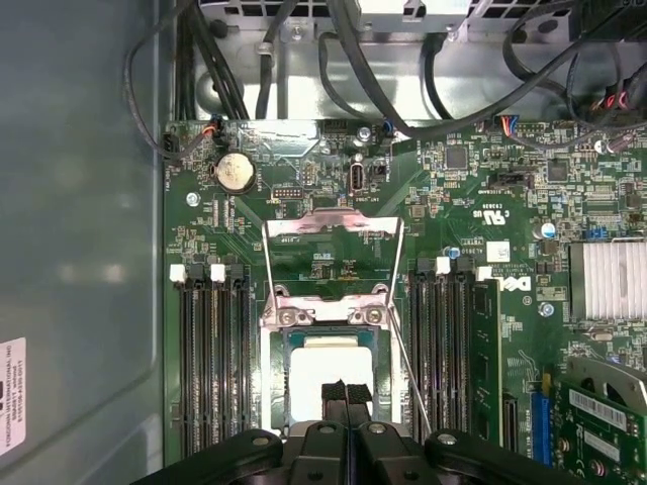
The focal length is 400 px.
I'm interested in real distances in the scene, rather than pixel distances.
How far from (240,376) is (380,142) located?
151mm

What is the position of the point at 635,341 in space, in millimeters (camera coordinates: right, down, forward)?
(178, 53, 226)

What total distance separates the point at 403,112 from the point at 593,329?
166 mm

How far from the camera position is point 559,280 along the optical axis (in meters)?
0.23

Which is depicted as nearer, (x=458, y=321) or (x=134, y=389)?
(x=134, y=389)

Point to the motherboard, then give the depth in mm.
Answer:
(455, 202), 226 mm

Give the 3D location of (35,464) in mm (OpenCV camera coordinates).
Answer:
(-89, 67, 122)

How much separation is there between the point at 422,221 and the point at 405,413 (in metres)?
0.11

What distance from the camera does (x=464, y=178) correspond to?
226 millimetres

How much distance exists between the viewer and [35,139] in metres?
0.12

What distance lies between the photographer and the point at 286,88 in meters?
0.24

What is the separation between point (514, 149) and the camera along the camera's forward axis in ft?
0.75

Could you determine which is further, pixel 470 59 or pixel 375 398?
pixel 470 59

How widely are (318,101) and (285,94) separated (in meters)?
0.02

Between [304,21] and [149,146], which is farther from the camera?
[304,21]

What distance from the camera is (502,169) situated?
22.8 cm

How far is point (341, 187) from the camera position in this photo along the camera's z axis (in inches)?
8.84

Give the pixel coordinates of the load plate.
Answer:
(334,227)

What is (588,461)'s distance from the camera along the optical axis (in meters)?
0.18
